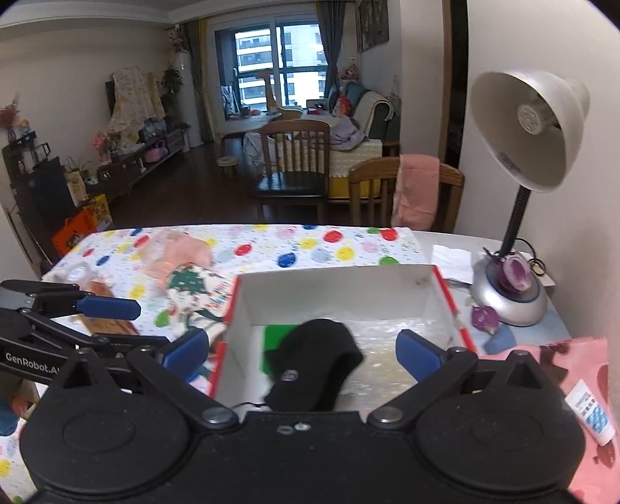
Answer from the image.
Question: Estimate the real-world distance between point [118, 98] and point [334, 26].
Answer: Around 3.26 m, point to point.

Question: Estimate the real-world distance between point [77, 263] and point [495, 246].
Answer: Around 1.09 m, point to point.

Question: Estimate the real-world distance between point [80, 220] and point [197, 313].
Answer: Around 2.48 m, point to point.

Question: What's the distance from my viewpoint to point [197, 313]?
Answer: I'd estimate 0.42 m.

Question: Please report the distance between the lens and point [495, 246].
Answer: About 0.57 m.

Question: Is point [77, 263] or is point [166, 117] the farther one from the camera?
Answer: Point [166, 117] is further.

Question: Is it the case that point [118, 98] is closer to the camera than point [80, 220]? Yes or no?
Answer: no

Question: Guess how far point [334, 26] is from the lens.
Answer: Roughly 3.28 m from the viewpoint.

